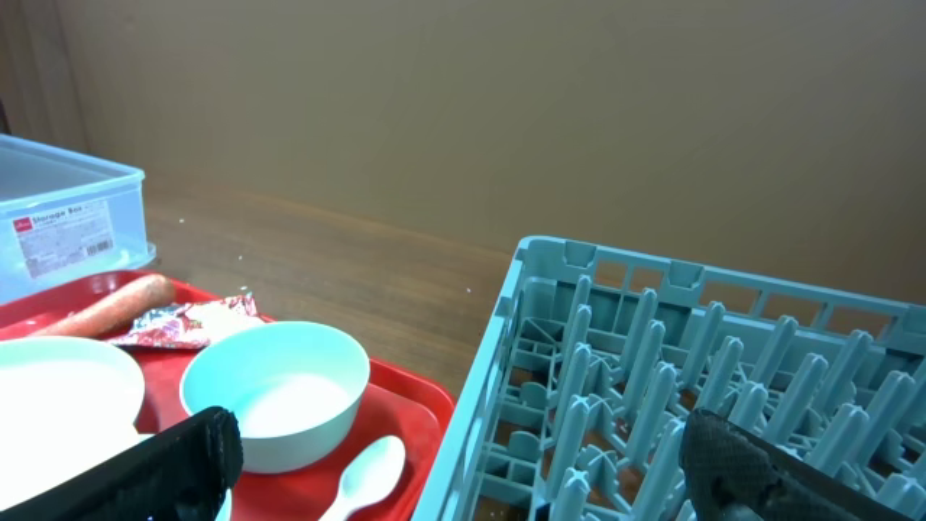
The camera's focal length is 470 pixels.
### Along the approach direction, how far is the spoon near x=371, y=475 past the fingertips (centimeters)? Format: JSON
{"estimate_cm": 14}

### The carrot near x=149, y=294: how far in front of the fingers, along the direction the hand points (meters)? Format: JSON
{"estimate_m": 0.29}

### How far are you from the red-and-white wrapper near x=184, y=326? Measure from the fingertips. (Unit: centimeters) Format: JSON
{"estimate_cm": 39}

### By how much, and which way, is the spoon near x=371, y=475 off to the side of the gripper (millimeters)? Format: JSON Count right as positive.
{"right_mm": -55}

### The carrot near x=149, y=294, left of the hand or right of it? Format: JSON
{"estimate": "left"}

